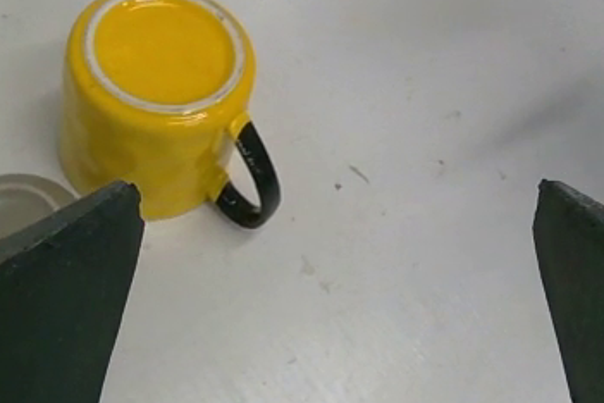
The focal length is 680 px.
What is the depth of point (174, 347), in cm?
31.0
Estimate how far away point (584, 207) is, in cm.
12.1
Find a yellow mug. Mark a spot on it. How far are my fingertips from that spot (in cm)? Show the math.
Where the fingertips would meet: at (340, 193), depth ≈ 14.9 cm
Yellow mug: at (160, 61), depth ≈ 29.4 cm
Ahead = object depth - fingertip depth = 29.4 - 14.9 = 14.5 cm
Right of the fingertips ≈ -7.8 cm
Down from the fingertips ≈ -4.0 cm
Distance = sqrt(ahead^2 + right^2 + down^2) = sqrt(14.5^2 + (-7.8)^2 + (-4.0)^2) = 16.9 cm
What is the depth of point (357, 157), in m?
0.40
